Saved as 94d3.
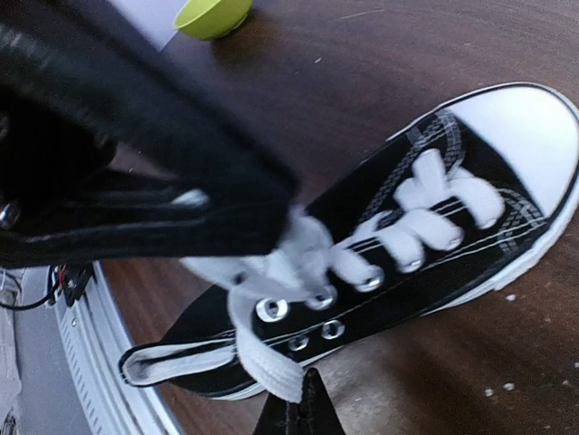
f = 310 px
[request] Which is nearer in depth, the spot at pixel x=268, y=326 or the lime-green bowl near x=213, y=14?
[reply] the spot at pixel x=268, y=326
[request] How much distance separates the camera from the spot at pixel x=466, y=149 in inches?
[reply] about 4.2 inches
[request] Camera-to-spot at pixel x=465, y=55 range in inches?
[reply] about 6.6 inches
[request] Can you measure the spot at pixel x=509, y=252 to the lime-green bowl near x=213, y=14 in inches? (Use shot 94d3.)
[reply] about 13.8 inches
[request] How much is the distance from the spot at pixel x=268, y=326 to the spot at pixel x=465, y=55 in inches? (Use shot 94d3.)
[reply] about 8.0 inches
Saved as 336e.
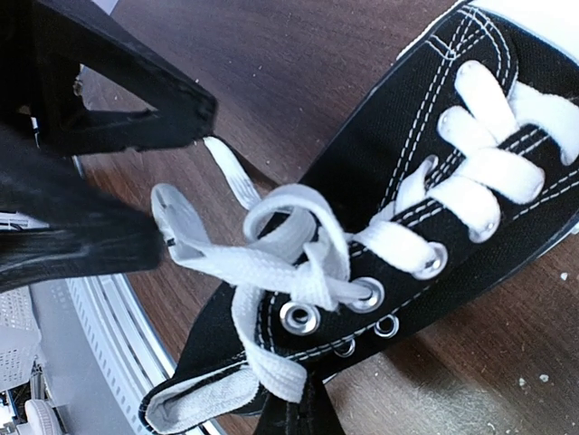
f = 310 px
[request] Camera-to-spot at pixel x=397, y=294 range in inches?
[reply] about 2.6 inches
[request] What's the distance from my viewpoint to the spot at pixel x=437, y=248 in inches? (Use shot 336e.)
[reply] about 2.5 inches
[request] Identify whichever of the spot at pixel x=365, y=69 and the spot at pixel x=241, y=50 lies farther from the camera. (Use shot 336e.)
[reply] the spot at pixel x=241, y=50
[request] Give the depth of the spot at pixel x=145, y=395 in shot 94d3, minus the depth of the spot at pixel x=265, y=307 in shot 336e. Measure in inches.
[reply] 5.1 inches
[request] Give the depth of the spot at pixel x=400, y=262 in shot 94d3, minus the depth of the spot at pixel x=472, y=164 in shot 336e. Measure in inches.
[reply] 1.3 inches
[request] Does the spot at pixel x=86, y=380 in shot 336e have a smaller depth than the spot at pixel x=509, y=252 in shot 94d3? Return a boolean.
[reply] false
